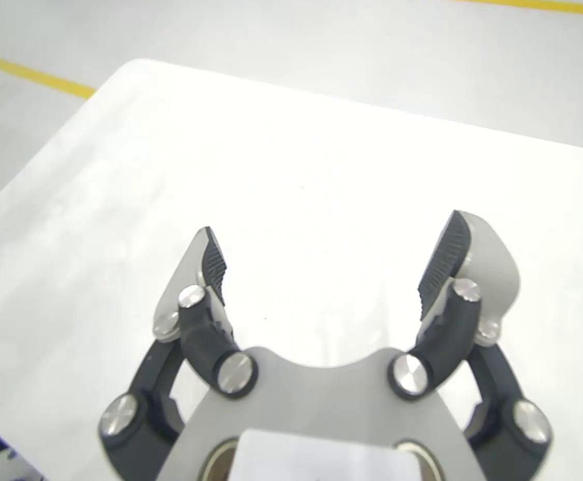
Operator: Compare the depth of the point at x=564, y=74 and the point at x=106, y=59; which is closer to the camera?
Robot: the point at x=564, y=74
Operator: Compare the depth of the point at x=482, y=439 and the point at x=305, y=240; which is closer to the camera?
Robot: the point at x=482, y=439
Operator: Compare the depth of the point at x=521, y=62 and the point at x=339, y=349; which is closer to the camera?
Robot: the point at x=339, y=349
Operator: What's the z-distance of the point at x=143, y=380 from the camera (centimeters)? Roughly is fine.
Robot: 8 cm
Operator: Give the 3D distance separating the point at x=305, y=240 and the point at x=143, y=380. In centimeters, please. Roughly is fine.
Robot: 26 cm
